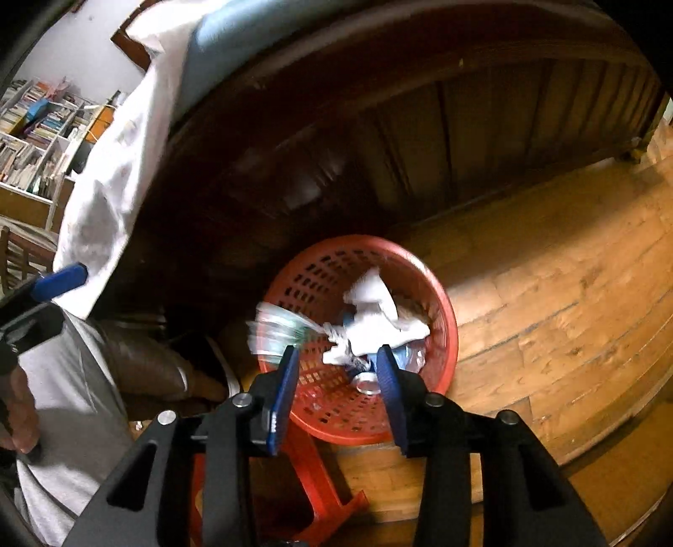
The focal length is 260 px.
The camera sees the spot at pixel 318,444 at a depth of five hundred thirteen millimetres.
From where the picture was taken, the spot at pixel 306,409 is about three hundred fifty-seven millimetres away.
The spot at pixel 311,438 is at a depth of four hundred sixty-eight millimetres.
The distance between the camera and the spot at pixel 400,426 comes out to seventy-eight millimetres.
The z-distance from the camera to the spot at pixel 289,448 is four hundred twenty-two millimetres.
